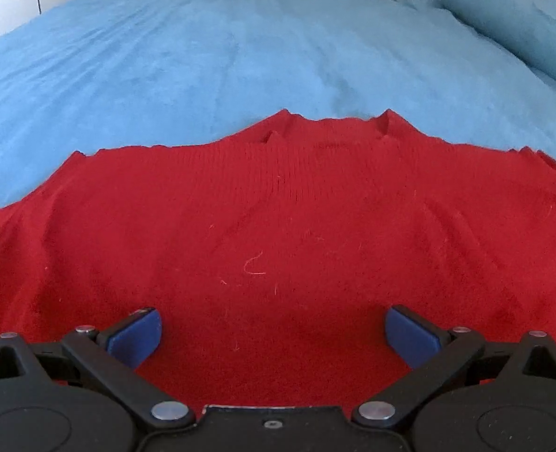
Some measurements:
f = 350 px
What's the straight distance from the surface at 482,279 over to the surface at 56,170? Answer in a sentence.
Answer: In the real scene, the surface at 482,279 and the surface at 56,170 are separated by 10.7 in, point to point.
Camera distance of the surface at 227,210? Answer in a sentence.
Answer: The surface at 227,210 is at a depth of 7.2 in.
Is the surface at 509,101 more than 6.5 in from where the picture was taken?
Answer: yes
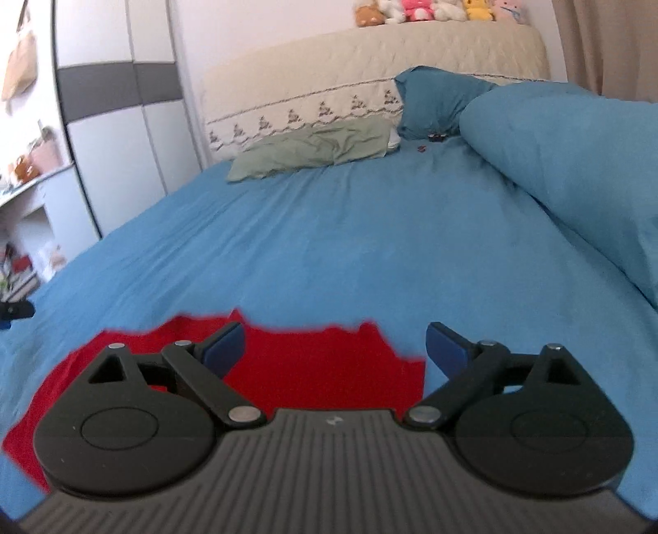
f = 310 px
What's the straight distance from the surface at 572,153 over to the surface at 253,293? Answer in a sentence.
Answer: In the real scene, the surface at 572,153 and the surface at 253,293 are separated by 18.5 in, point to point.
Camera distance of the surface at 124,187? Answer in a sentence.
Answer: The surface at 124,187 is at a depth of 41.3 in.
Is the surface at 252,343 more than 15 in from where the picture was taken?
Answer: no
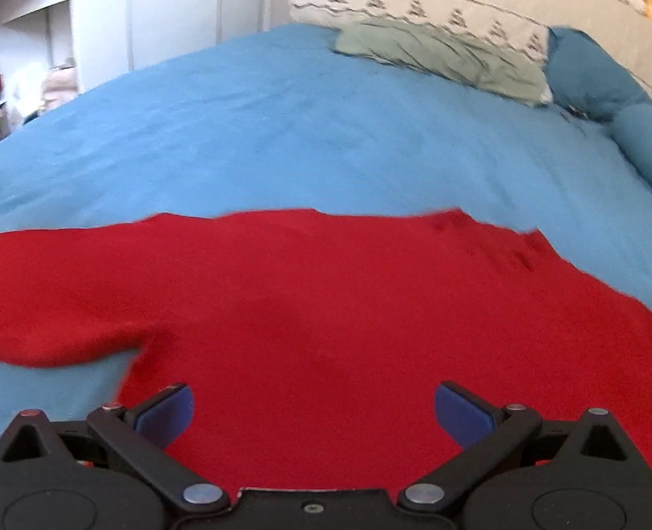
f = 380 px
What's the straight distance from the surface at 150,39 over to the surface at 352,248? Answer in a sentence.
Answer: In the real scene, the surface at 150,39 and the surface at 352,248 are separated by 37.6 in, point to point.
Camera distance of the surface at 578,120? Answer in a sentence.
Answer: The surface at 578,120 is at a depth of 34.9 in.
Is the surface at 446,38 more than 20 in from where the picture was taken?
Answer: yes
